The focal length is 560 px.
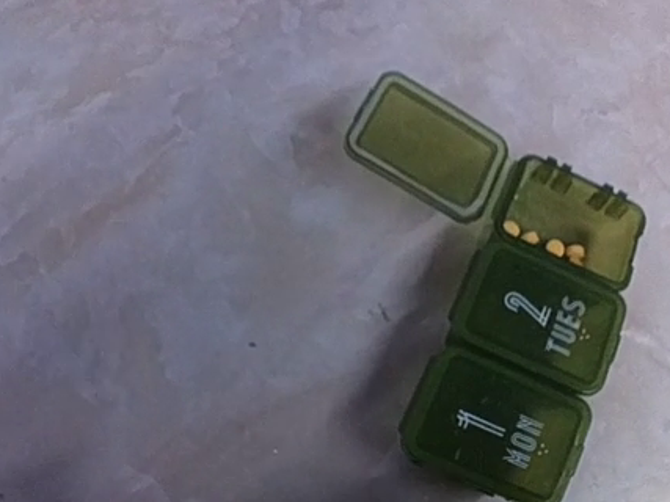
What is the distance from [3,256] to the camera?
16.1 cm

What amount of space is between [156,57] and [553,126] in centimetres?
14.3

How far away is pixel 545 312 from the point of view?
0.125 metres

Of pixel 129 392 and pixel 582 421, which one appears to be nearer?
pixel 582 421

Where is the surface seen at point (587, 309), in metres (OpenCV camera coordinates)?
(0.061, 0.014, 0.125)

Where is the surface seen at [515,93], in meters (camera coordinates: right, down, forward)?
(0.062, -0.055, 0.181)

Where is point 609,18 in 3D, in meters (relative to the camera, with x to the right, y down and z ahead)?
(0.112, -0.099, 0.198)

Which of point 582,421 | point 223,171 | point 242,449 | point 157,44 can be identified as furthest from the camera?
point 157,44

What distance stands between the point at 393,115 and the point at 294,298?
0.186 ft

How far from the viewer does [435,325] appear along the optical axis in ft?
0.491

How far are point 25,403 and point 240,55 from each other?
0.135m

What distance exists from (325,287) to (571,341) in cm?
6.8

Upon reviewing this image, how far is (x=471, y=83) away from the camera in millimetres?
182

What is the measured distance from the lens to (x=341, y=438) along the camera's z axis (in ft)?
0.455

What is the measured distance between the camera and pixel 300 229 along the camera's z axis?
16.2cm

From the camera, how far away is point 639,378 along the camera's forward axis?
0.142 m

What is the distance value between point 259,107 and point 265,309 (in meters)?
0.069

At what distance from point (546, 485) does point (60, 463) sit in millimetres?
129

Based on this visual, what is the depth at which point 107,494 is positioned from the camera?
133 millimetres

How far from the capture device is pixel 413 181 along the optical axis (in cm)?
13.8

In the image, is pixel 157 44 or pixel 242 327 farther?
pixel 157 44

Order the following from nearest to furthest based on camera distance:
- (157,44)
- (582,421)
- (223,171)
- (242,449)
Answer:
1. (582,421)
2. (242,449)
3. (223,171)
4. (157,44)

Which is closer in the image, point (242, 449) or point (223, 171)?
point (242, 449)
